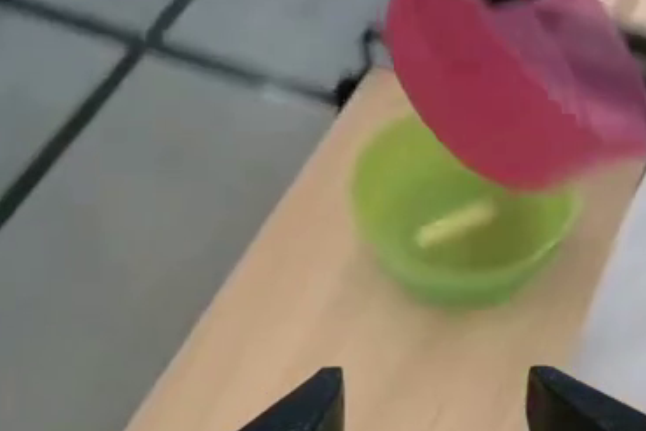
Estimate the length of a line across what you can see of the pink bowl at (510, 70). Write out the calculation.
True size: about 10.2 cm
Opposite edges: (401, 82), (643, 82)
Size in pixels = 643 - 401 = 242 px
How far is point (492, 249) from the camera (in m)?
0.331
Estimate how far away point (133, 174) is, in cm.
165.4
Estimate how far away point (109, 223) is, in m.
1.582
